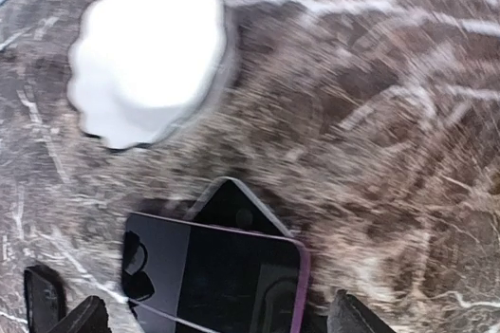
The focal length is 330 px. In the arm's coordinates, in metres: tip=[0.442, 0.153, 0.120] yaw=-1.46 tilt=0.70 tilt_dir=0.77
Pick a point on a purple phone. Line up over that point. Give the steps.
Purple phone: at (229, 283)
Where the gripper would land: (293, 257)
Error right in the image ~ -0.039 m
Error up in the image ~ -0.020 m
Image right, in the arm's axes = (cos(yaw), sin(yaw)) = (cos(-1.46), sin(-1.46)) = (0.111, -0.994)
Image up, in the arm's axes = (-sin(yaw), cos(yaw)) = (0.994, 0.111)
Move = error right * image right + error up * image up = -0.039 * (0.111, -0.994) + (-0.020) * (0.994, 0.111) = (-0.024, 0.037) m
New position = tip + move = (0.442, 0.153) + (-0.024, 0.037) = (0.418, 0.190) m
Distance to move = sqrt((-0.024)**2 + 0.037**2) = 0.044 m
Lined up before the move (within 0.02 m)? 0.044 >= 0.02, so no
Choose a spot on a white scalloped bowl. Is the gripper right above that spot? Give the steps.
White scalloped bowl: at (153, 50)
Where the gripper would land: (293, 257)
Error right in the image ~ -0.107 m
Error up in the image ~ 0.142 m
Image right, in the arm's axes = (cos(yaw), sin(yaw)) = (cos(-1.46), sin(-1.46)) = (0.111, -0.994)
Image up, in the arm's axes = (-sin(yaw), cos(yaw)) = (0.994, 0.111)
Move = error right * image right + error up * image up = -0.107 * (0.111, -0.994) + 0.142 * (0.994, 0.111) = (0.129, 0.122) m
New position = tip + move = (0.442, 0.153) + (0.129, 0.122) = (0.571, 0.275) m
Distance to move = sqrt(0.129**2 + 0.122**2) = 0.178 m
Lined up (within 0.02 m)? 0.178 >= 0.02, so no
